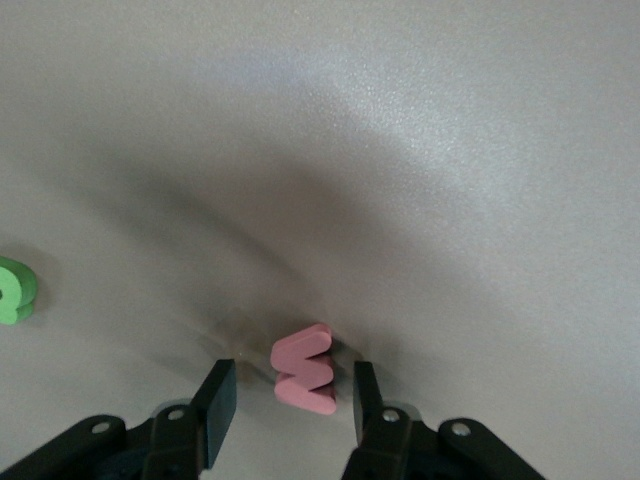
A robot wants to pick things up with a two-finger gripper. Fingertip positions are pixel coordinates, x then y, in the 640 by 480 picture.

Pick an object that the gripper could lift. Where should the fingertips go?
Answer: [[248, 371], [361, 364]]

